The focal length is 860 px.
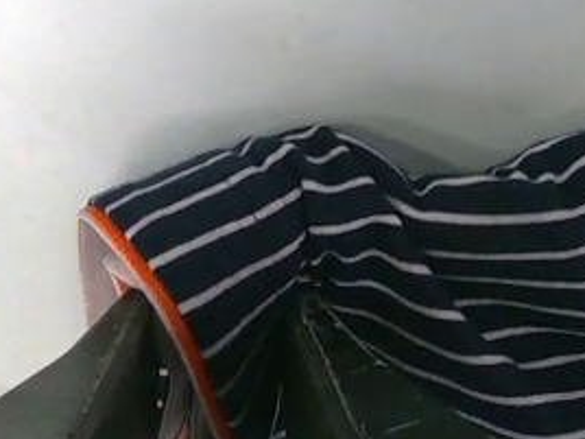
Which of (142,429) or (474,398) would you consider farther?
(474,398)

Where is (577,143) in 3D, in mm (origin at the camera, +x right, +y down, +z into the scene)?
(45, -12, 140)

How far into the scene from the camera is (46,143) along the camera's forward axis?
0.484ft

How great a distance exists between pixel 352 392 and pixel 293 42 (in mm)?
64

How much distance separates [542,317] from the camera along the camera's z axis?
147mm

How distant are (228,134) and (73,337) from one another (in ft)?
0.180

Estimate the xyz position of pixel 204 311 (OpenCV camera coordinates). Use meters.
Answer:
(-0.014, 0.014, 0.129)

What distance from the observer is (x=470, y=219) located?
14.0 centimetres

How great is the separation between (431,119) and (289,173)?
0.026 meters

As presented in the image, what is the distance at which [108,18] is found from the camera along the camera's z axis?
0.447 ft

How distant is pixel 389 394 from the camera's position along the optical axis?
0.096 m

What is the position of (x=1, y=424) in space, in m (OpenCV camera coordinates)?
(-0.029, 0.021, 0.084)

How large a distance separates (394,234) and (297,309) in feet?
0.068

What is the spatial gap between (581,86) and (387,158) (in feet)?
0.108

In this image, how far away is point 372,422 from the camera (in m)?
0.087

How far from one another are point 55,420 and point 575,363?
95 mm

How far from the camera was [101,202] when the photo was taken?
0.439ft

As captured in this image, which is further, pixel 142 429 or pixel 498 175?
pixel 498 175

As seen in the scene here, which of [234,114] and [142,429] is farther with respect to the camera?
[234,114]

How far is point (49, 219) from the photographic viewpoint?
15.5 centimetres

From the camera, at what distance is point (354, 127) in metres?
0.144
